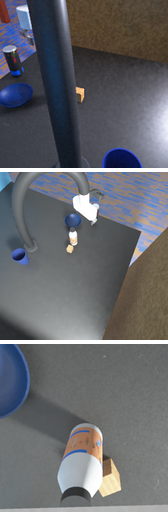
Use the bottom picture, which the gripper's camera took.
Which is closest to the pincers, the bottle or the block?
the bottle

